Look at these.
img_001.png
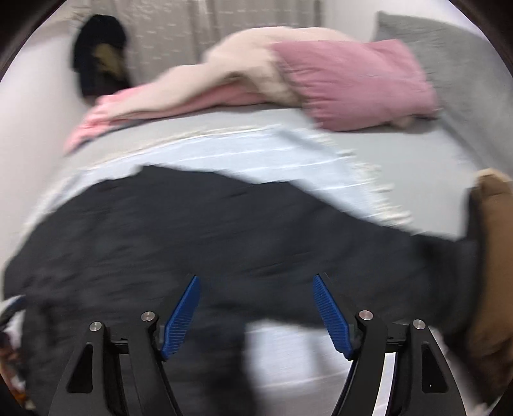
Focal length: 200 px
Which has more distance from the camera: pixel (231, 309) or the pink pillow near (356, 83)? The pink pillow near (356, 83).
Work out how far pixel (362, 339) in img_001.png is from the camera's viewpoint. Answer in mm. ~61 mm.
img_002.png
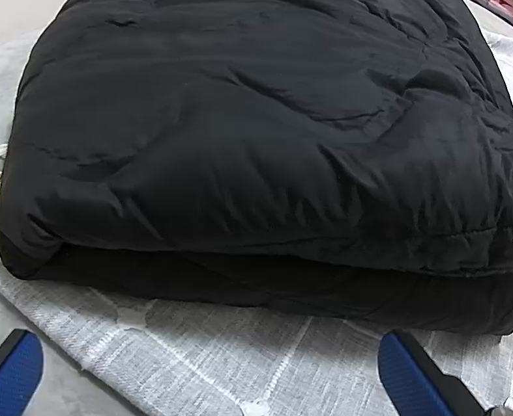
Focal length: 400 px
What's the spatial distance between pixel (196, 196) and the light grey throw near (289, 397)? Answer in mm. ~86 mm.
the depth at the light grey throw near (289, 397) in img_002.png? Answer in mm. ~142 mm.
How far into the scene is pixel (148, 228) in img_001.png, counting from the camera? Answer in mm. ~290 mm.
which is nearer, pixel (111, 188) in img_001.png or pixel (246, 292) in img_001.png Pixel (246, 292) in img_001.png.
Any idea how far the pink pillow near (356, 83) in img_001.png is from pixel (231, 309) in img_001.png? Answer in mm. ~648 mm.
